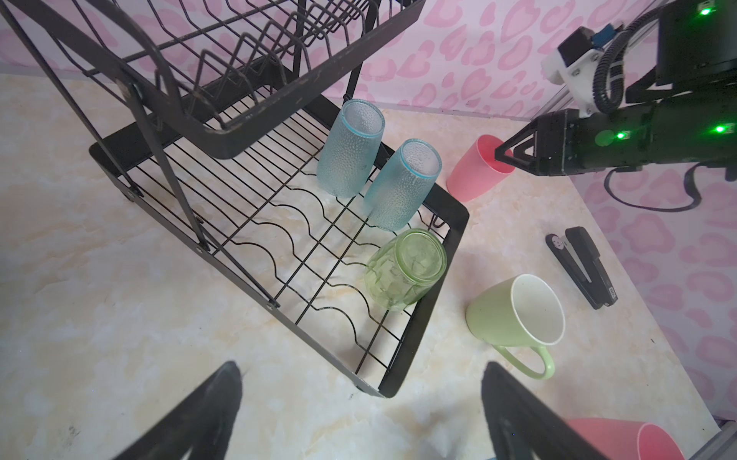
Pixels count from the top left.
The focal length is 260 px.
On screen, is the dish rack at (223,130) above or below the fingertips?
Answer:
above
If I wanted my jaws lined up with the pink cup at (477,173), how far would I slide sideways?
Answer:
right 20.7cm
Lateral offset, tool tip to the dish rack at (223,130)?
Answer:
left 6.0cm
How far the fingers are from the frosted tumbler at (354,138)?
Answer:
26.4cm
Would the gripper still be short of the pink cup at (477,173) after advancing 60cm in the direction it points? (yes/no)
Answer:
no
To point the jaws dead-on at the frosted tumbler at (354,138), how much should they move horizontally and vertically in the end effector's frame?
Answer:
left 0.1cm, then up 4.1cm
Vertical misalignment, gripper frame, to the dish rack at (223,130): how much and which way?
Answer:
up 7.3cm
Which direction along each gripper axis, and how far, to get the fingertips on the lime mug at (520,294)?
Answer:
right 23.7cm, then down 15.6cm, then forward 22.7cm
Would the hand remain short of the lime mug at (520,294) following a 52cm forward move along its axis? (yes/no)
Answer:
no
